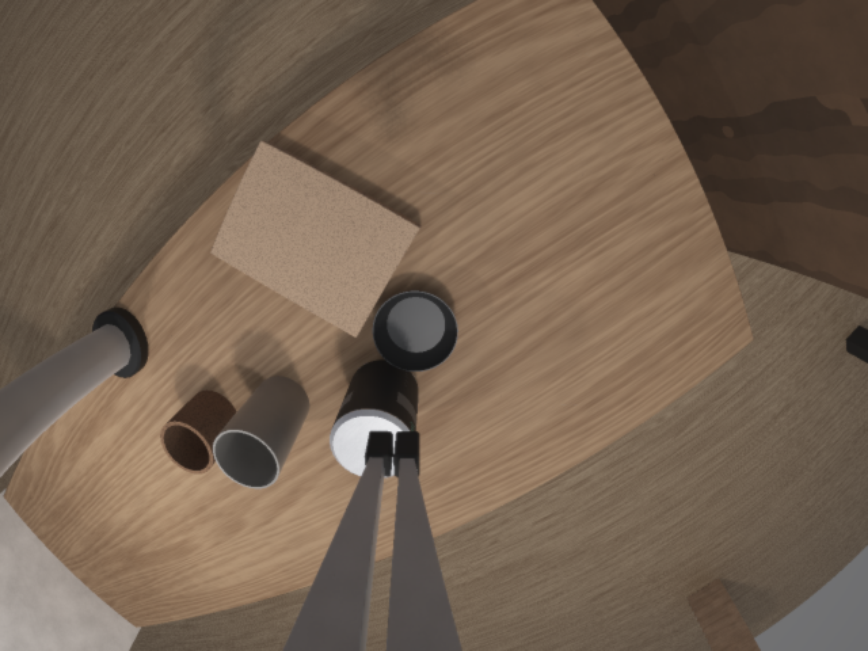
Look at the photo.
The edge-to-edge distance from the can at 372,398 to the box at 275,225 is 3.6 cm.
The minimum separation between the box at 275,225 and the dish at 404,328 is 0.5 cm.
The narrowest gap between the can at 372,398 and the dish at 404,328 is 0.4 cm.
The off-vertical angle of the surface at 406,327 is 90 deg.
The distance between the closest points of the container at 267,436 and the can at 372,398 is 5.0 cm.
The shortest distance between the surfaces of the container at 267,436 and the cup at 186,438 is 3.3 cm.
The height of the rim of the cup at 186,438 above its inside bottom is 7.3 cm.
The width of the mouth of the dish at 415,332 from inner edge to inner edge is 8.0 cm.
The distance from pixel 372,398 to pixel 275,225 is 18.0 cm.
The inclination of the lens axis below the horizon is 71 deg.
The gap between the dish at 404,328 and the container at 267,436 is 10.7 cm.
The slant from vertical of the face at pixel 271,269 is 90 deg.
